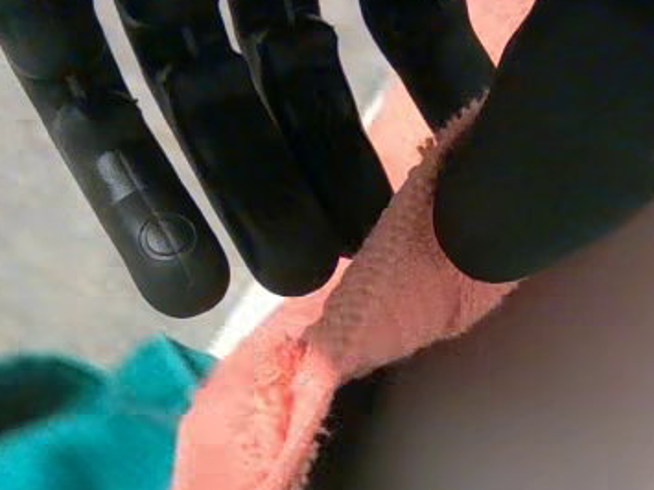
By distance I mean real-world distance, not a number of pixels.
distance from the point at (x=4, y=116) to the point at (x=21, y=334) is roughly 16.1 cm
The depth at the point at (x=91, y=284) is 57.2 cm.
Going straight from the point at (x=19, y=269) to the point at (x=45, y=347) covers 6.2 cm.
The camera sees the point at (x=21, y=334) at a depth of 55.9 cm.
